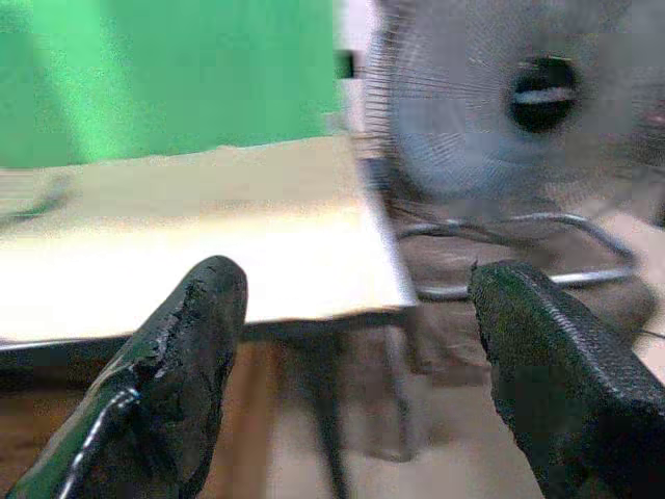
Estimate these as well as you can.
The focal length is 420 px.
What distance separates point (422, 66) from the camera?
A) 115.7 centimeters
B) 80.3 centimeters
C) 55.7 centimeters
Answer: C
distance camera point (338, 188)
A) 41.9 centimeters
B) 67.4 centimeters
Answer: A
Let me know the depth of point (617, 22).
A) 72.2 centimeters
B) 50.8 centimeters
Answer: B
At what distance from the camera does point (599, 409) appear?
A) 4.0 centimeters
B) 8.6 centimeters
C) 5.9 centimeters
D) 12.6 centimeters
Answer: C
How far from point (536, 456) is point (617, 22)?
A) 34.0 centimeters
B) 18.9 centimeters
C) 61.1 centimeters
D) 10.5 centimeters
Answer: C
Which of point (523, 98) or point (554, 434) is the shorter distance from the camera?
A) point (523, 98)
B) point (554, 434)
Answer: B
How much distance separates the camera from point (536, 456)?
A) 7.4 centimeters
B) 10.4 centimeters
C) 5.2 centimeters
Answer: A
